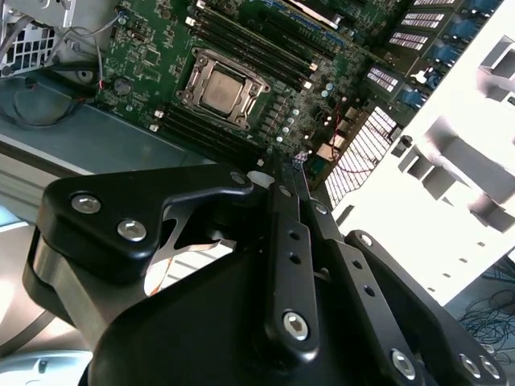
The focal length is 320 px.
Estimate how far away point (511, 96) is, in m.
0.378
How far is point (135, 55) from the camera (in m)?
0.378
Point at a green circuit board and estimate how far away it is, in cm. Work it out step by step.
Location: (308, 64)
Opposite edges: (105, 80), (360, 80)
Size in pixels = 360 - 105 = 255 px
Actual size ≈ 31.5 cm
Distance = focal length * actual size / size in pixels = 320 * 31.5 / 255 = 39.5 cm
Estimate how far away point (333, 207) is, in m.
0.353
